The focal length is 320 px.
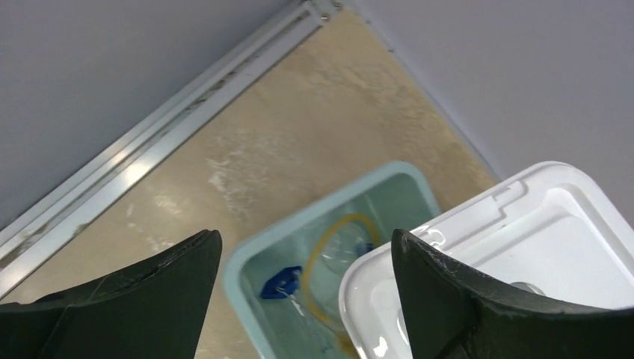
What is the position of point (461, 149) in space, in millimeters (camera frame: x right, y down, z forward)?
(229, -55, 525)

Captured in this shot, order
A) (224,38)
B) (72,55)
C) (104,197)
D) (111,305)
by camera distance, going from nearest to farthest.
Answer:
(111,305)
(72,55)
(104,197)
(224,38)

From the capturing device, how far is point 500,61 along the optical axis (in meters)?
0.40

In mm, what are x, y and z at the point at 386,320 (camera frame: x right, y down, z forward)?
(41, 88, 205)

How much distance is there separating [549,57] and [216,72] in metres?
0.40

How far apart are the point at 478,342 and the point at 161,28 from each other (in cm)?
34.0

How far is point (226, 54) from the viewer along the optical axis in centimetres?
43.4

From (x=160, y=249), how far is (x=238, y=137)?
161 millimetres

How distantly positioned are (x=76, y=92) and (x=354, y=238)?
0.32 metres

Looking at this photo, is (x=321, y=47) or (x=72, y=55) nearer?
(x=72, y=55)

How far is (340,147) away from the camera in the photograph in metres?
0.45

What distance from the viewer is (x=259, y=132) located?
418 mm

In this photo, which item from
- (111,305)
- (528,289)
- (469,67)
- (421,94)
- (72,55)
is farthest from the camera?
(421,94)

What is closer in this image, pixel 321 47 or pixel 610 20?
pixel 610 20

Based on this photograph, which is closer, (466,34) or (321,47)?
(466,34)

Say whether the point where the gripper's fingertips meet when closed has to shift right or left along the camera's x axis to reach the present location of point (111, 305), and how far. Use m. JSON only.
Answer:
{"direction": "left", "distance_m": 0.039}

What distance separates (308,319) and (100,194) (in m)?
0.29

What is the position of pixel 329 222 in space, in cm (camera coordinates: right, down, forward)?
(0.9, 4.9, 39.9)

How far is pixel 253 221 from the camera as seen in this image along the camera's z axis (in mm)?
403

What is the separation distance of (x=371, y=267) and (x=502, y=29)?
33.6 cm

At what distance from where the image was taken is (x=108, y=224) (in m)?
0.35

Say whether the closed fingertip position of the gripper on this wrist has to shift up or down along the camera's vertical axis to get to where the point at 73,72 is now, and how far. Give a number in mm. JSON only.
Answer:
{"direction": "up", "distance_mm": 112}

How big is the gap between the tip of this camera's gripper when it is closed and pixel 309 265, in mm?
267

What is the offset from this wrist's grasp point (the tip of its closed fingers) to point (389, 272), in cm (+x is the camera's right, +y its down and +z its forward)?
(5.2, 3.4, 6.2)

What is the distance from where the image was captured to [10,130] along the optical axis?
0.24 m

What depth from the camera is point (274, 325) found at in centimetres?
37.8

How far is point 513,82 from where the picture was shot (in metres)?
0.41
